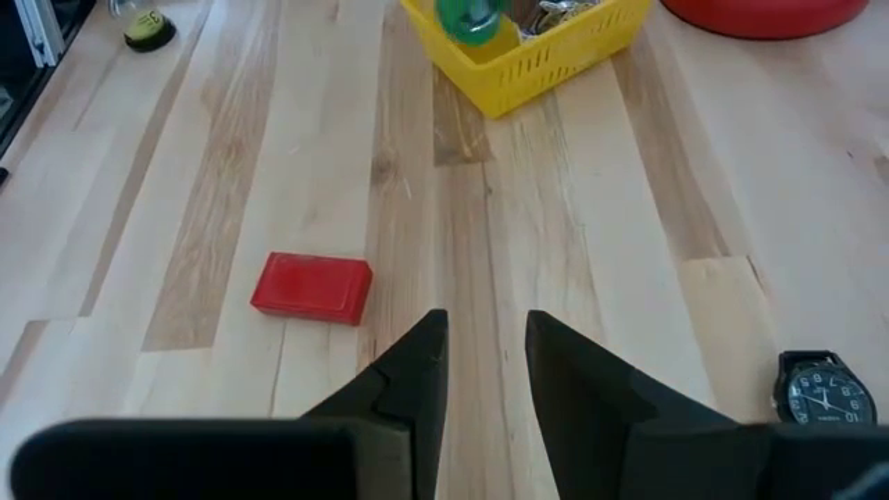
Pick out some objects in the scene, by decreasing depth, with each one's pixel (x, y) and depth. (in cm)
1. yellow plastic basket: [497, 85], 27.8 cm
2. red box: [316, 288], 25.2 cm
3. black wristwatch: [810, 386], 19.1 cm

